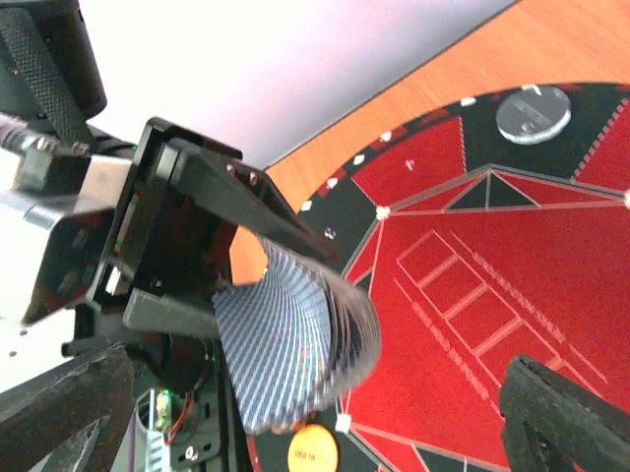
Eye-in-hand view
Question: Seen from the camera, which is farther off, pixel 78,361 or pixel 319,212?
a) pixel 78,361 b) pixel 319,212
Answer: b

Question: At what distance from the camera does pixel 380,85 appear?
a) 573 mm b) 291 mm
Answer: a

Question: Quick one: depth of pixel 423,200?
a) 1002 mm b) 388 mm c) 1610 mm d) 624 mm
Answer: b

